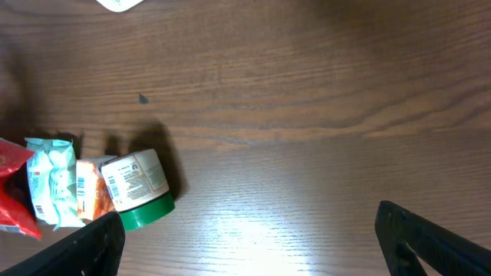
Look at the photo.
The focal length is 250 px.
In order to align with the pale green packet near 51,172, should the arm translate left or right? Left, as far as I can tell.
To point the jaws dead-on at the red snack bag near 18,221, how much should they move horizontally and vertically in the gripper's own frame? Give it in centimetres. It's 30.8 centimetres to the left and 17.3 centimetres down in the gripper's frame.
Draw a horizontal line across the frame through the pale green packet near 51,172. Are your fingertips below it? Yes.
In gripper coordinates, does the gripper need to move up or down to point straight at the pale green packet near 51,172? Go down.
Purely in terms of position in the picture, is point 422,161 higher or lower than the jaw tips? In the picture, point 422,161 appears higher than the jaw tips.
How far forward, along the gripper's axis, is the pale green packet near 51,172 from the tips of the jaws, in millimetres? It's 218 millimetres.
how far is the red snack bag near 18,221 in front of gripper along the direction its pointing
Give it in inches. Roughly 7.3 inches ahead of the tips.
